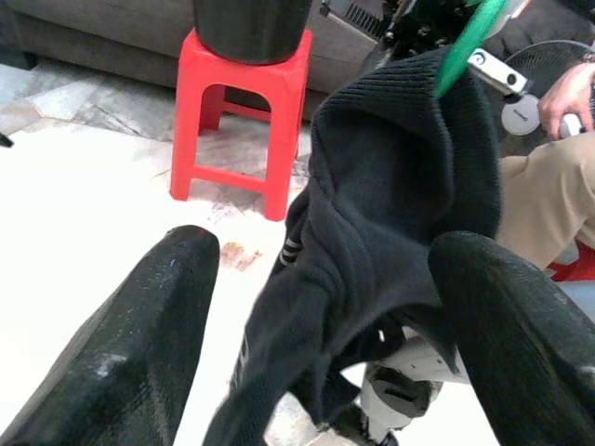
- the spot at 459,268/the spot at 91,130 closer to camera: The spot at 459,268.
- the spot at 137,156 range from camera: 1037 mm.
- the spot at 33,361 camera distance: 701 mm.
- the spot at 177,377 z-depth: 69 mm.
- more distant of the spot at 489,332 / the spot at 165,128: The spot at 165,128.
